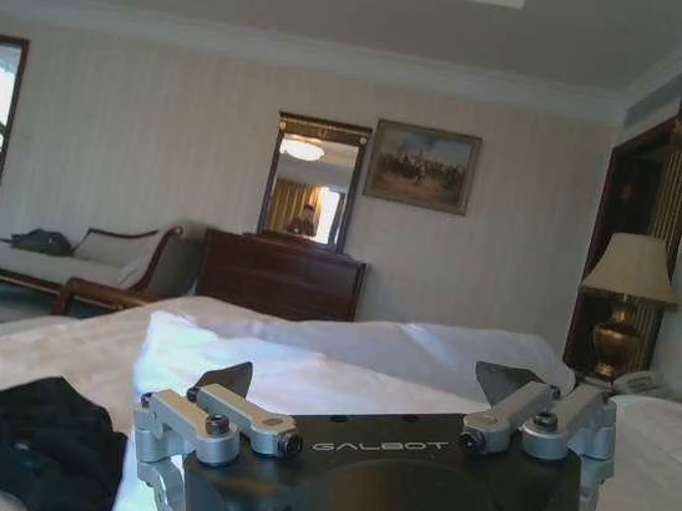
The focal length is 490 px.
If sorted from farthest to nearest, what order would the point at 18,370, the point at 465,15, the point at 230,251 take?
the point at 230,251 → the point at 465,15 → the point at 18,370

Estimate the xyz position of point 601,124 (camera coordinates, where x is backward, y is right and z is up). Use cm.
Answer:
(-350.1, 186.0, 94.1)

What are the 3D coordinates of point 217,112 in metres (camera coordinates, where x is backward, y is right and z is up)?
(-3.830, -0.966, 1.118)

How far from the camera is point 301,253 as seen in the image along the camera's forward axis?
330.2 centimetres

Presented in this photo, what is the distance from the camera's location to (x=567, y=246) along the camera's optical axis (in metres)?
3.52

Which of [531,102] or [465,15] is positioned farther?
[531,102]

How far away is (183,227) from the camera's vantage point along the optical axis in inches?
124.48

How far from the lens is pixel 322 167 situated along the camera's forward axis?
146.05 inches

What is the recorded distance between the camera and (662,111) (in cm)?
286.9

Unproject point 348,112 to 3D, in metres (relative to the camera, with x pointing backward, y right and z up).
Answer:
(-3.716, 0.054, 1.081)

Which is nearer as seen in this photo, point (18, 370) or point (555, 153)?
point (18, 370)

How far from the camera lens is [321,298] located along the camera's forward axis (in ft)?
10.78

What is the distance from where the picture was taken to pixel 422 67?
365.1 centimetres

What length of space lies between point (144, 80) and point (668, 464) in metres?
4.07

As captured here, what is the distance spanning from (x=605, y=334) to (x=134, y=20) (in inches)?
157.75

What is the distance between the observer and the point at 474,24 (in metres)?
2.97

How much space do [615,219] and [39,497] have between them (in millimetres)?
3608

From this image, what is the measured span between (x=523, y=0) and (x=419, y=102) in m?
1.12

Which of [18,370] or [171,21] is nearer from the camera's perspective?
[18,370]

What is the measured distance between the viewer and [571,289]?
3.51 metres

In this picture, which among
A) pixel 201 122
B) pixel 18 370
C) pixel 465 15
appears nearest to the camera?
pixel 18 370

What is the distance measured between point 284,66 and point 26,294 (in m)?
2.66

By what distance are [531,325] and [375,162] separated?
1.65 meters
